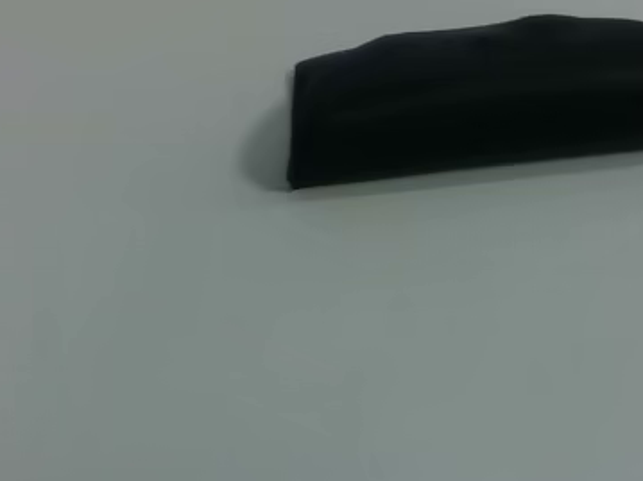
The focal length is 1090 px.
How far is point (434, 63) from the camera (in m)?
0.446
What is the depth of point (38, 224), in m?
0.446
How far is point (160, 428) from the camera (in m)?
0.397
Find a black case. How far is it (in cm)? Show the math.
Pixel: (493, 97)
Endpoints: (471, 27), (486, 166)
Size in the image = √((486 − 471)² + (166 − 27)²) = 140 px
Actual size ≈ 5.9 cm
Distance from the camera = focal length × actual size / size in the image = 1090 × 5.9 / 140 = 45.9 cm
